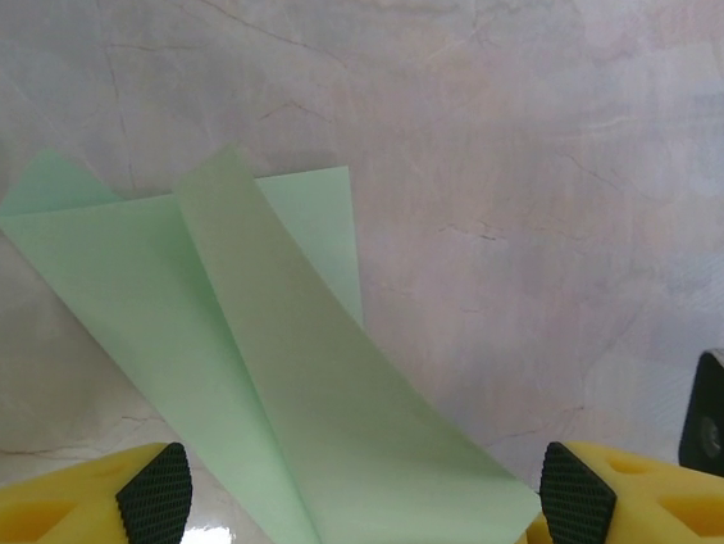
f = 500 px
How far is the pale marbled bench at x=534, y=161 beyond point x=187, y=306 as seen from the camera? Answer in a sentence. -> With point x=187, y=306 set to zero depth, the pale marbled bench at x=534, y=161 sits at 8.4 cm.
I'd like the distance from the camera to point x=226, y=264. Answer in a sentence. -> Looking through the camera, point x=226, y=264 is about 11.8 cm away.
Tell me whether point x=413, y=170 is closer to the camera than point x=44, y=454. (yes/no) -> No.
